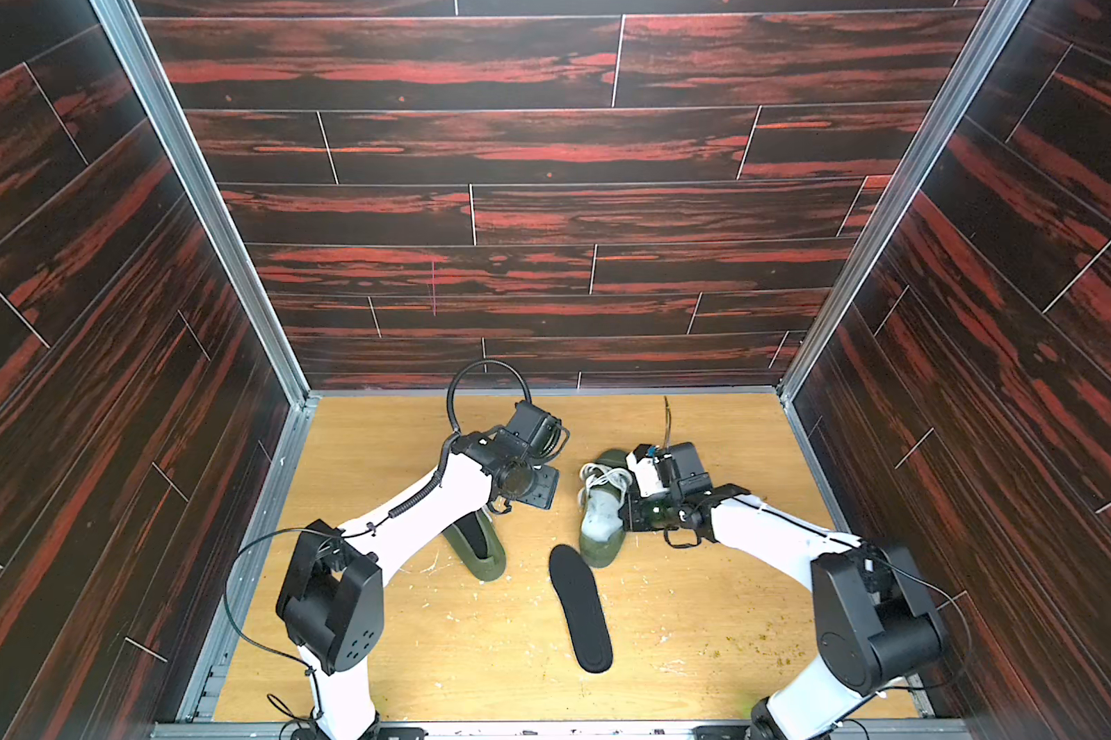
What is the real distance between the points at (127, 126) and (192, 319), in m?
0.281
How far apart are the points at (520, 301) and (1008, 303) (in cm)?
75.6
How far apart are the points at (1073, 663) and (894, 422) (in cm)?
41.6
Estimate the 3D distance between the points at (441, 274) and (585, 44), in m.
0.438
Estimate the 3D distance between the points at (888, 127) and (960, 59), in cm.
10.4
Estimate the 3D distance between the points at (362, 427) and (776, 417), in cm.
96.1
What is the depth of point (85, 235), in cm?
65.5
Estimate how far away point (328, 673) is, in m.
0.500
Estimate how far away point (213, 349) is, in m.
0.923
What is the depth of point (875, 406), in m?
0.949
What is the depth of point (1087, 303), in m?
0.595
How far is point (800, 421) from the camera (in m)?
1.228
